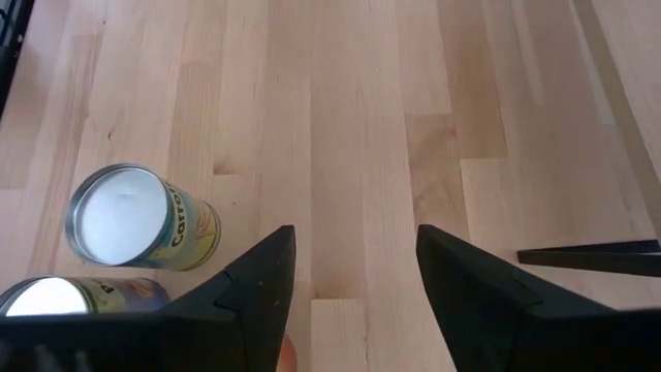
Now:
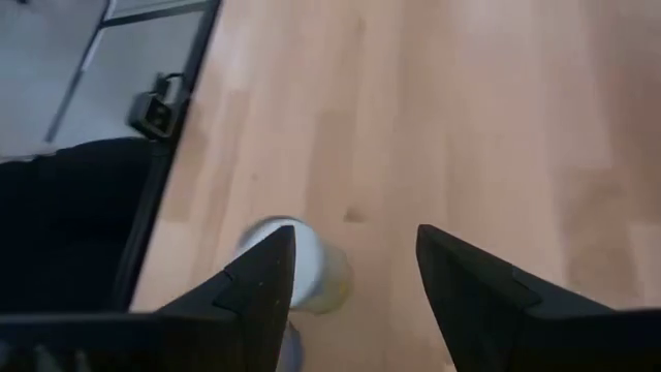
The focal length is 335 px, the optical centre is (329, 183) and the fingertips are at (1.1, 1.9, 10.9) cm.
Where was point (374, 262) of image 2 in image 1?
[243, 213]
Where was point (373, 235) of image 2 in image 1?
[242, 185]
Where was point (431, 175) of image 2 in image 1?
[297, 126]
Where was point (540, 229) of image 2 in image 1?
[392, 170]
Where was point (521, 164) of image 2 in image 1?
[377, 112]
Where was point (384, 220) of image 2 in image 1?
[253, 171]
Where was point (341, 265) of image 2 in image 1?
[204, 215]
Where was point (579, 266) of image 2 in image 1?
[423, 200]
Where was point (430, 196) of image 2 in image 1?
[296, 147]
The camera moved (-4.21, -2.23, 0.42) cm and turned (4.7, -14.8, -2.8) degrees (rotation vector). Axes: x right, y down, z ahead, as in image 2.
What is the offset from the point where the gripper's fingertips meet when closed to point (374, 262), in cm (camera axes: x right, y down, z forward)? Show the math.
In image 1: (243, 213)
Lens distortion: small
Without the rotation = (243, 213) rotated by (-4.7, 14.8, 2.8) degrees = (329, 238)
Parallax in x = 329 - 374 = -45 px
Pixels from centre = 329 - 329 = 0 px
Depth = (focal length × move right - pixels from centre × move ahead) / parallax = (335 × (-4.21) - 0 × 0.42) / (-45) = (-1410.35 - 0) / (-45) = -1410.35 / (-45) = 31.3 cm
Right of the camera = (x - centre x) × depth / focal length = (374 - 329) × 31.3 / 335 = 4.2 cm
Down from the camera = (y - centre y) × depth / focal length = (262 - 183) × 31.3 / 335 = 7.4 cm
Offset = (right, down, depth) - fingertips = (4.2, 7.4, 31.3) - (1.1, 1.9, 10.9) = (3.1, 5.5, 20.4) cm
Is that point where the fingertips would close? no
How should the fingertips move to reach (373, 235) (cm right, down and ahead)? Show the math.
In image 1: (242, 185)
Lens distortion: small
Without the rotation = (242, 185) rotated by (-4.7, 14.8, 2.8) degrees = (330, 210)
Parallax in x = 330 - 373 = -43 px
Pixels from centre = 330 - 329 = 1 px
Depth = (focal length × move right - pixels from centre × move ahead) / parallax = (335 × (-4.21) - 1 × 0.42) / (-43) = (-1410.35 - 0.42) / (-43) = -1410.77 / (-43) = 32.8 cm
Right of the camera = (x - centre x) × depth / focal length = (373 - 329) × 32.8 / 335 = 4.3 cm
Down from the camera = (y - centre y) × depth / focal length = (235 - 183) × 32.8 / 335 = 5.1 cm
Offset = (right, down, depth) - fingertips = (4.3, 5.1, 32.8) - (1.1, 1.9, 10.9) = (3.2, 3.2, 21.9) cm
Is that point where the fingertips would close? no
